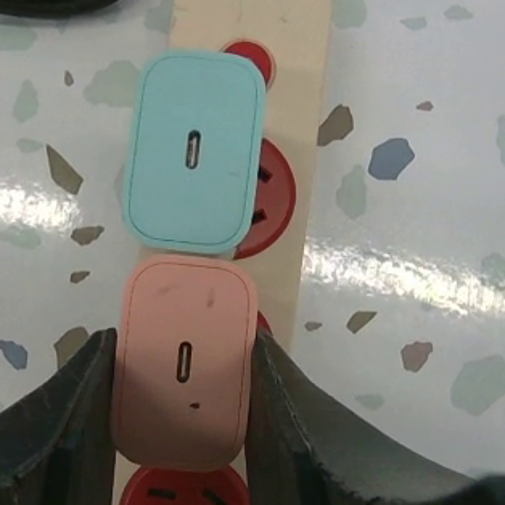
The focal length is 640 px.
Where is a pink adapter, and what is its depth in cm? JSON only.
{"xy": [190, 307], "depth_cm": 12.7}
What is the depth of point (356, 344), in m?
0.201
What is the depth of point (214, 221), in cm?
13.0
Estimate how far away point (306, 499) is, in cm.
6.5
